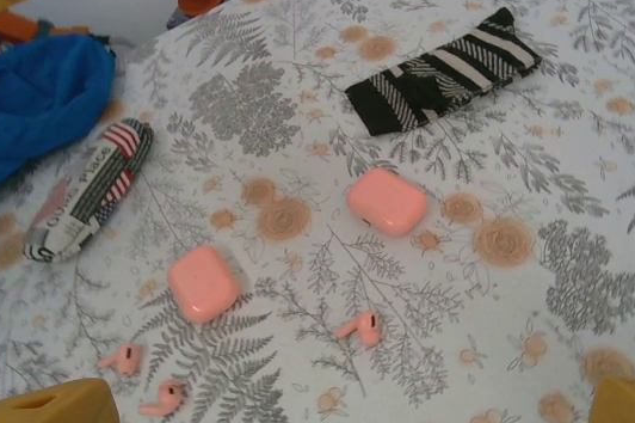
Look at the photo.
### Suppose the camera faces due south. Is the patterned roll on the east or west side of the black-and-white striped sock at 445,71?
east

### Which half of the frame is the worse place to drop a tool that must not touch the patterned roll, left or right?
left

### Want the black-and-white striped sock at 445,71 closer to the image centre? Push it from which side, left or right?
right

### With y measured upward from the image's bottom edge, is the y of the black-and-white striped sock at 445,71 less than the y of the patterned roll?
no

